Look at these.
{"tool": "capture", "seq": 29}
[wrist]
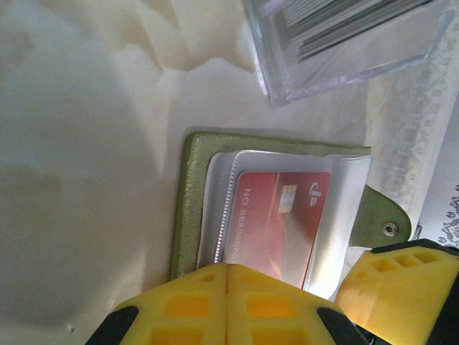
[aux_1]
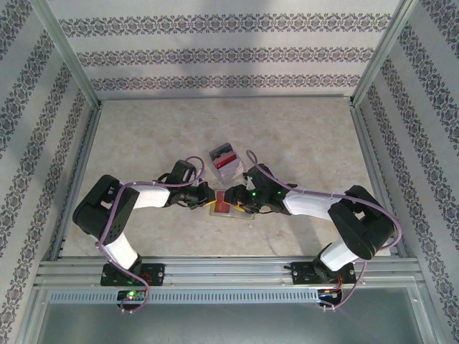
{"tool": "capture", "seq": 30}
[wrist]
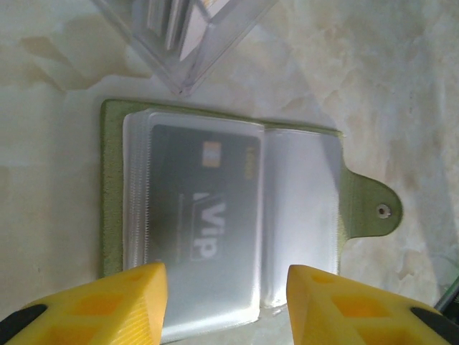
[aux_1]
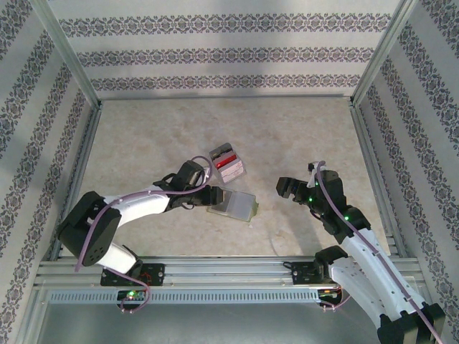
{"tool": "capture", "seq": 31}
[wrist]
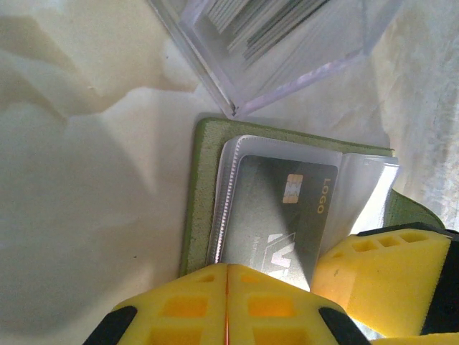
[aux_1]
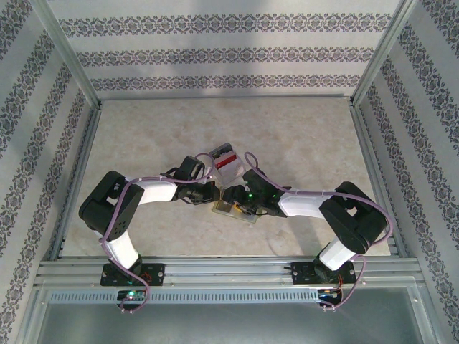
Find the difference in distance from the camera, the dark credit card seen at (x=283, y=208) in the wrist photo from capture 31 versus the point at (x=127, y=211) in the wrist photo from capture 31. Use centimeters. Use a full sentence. The depth of the dark credit card seen at (x=283, y=208) in the wrist photo from capture 31 exceeds that of the point at (x=127, y=211) in the wrist photo from capture 31 by 2.8cm.
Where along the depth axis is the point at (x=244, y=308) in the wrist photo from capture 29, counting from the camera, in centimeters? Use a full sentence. The distance from the camera to the point at (x=244, y=308) in the wrist photo from capture 29 is 6.4cm.
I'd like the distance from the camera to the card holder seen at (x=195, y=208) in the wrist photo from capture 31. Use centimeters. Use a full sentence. The z-distance from the camera to the card holder seen at (x=195, y=208) in the wrist photo from capture 31 is 8.5cm.
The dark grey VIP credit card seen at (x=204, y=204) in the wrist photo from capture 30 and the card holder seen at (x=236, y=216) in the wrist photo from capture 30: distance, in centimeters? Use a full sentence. Measured point to point, the dark grey VIP credit card seen at (x=204, y=204) in the wrist photo from capture 30 and the card holder seen at (x=236, y=216) in the wrist photo from capture 30 are 1.9cm apart.
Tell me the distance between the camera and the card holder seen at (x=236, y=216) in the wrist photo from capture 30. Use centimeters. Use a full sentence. Seen from the camera, the card holder seen at (x=236, y=216) in the wrist photo from capture 30 lies at a depth of 13.6cm.
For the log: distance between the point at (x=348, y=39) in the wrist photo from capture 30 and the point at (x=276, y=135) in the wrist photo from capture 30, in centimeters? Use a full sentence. The direct distance between the point at (x=348, y=39) in the wrist photo from capture 30 and the point at (x=276, y=135) in the wrist photo from capture 30 works out to 11.2cm.
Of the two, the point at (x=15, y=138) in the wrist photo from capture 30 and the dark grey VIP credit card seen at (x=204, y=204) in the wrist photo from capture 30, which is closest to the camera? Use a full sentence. Of the point at (x=15, y=138) in the wrist photo from capture 30 and the dark grey VIP credit card seen at (x=204, y=204) in the wrist photo from capture 30, the shallower in depth is the point at (x=15, y=138) in the wrist photo from capture 30.
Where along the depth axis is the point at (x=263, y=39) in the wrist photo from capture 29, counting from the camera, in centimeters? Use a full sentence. The distance between the camera and the point at (x=263, y=39) in the wrist photo from capture 29 comes out to 8.7cm.
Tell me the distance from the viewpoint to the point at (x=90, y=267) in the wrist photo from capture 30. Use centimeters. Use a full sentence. Seen from the camera, the point at (x=90, y=267) in the wrist photo from capture 30 lies at a depth of 11.2cm.
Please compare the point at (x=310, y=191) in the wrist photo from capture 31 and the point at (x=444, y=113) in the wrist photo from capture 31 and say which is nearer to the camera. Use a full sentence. Of the two, the point at (x=310, y=191) in the wrist photo from capture 31 and the point at (x=444, y=113) in the wrist photo from capture 31, the one nearest the camera is the point at (x=310, y=191) in the wrist photo from capture 31.
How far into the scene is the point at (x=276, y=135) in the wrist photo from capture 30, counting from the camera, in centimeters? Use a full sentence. Along the camera's viewing axis, the point at (x=276, y=135) in the wrist photo from capture 30 is 14.9cm out.
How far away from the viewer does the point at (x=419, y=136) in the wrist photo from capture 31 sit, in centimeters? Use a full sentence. The point at (x=419, y=136) in the wrist photo from capture 31 sits 21.8cm from the camera.
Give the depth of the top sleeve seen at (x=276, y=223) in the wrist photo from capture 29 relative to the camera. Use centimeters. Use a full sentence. The top sleeve seen at (x=276, y=223) in the wrist photo from capture 29 appears at a camera distance of 10.3cm.
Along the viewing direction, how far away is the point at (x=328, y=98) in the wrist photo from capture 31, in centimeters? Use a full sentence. Seen from the camera, the point at (x=328, y=98) in the wrist photo from capture 31 lies at a depth of 12.6cm.
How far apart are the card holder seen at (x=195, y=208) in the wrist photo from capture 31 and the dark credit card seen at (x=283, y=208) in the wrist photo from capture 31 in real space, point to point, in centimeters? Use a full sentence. The dark credit card seen at (x=283, y=208) in the wrist photo from capture 31 lies at a distance from the card holder seen at (x=195, y=208) in the wrist photo from capture 31 of about 3.5cm.
